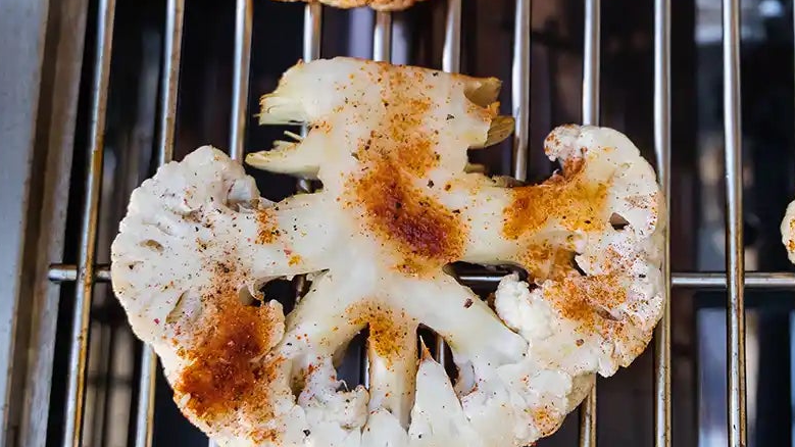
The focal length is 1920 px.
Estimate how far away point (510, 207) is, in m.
0.570
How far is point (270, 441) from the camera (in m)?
0.546
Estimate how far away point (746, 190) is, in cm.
60.5
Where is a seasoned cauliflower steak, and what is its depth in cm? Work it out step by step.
Pixel: (390, 282)
Edge pixels: (120, 299), (660, 257)
Size in the image = sqrt((660 - 120)^2 + (299 - 257)^2) = 542 px
Real size ≈ 15.8 cm
Depth = focal length * real size / size in the image = 1920 * 15.8 / 542 = 56.0 cm
